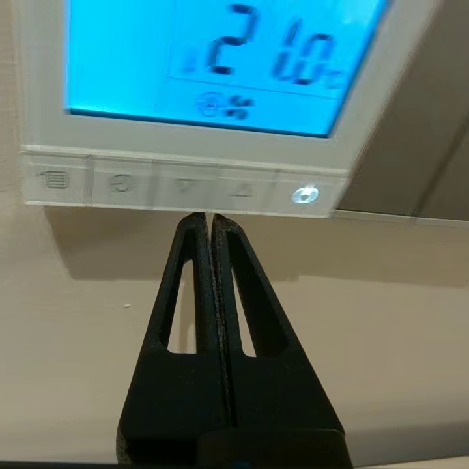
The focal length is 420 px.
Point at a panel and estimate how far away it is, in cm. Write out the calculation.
Pixel: (206, 139)
Endpoints: (23, 109), (383, 109)
Size in the image = 383 - 23 = 360 px
True size ≈ 8.9 cm
Distance = focal length * true size / size in the image = 420 * 8.9 / 360 = 10.4 cm
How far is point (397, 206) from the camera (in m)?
0.131
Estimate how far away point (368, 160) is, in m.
0.118
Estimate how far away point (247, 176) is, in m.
0.114
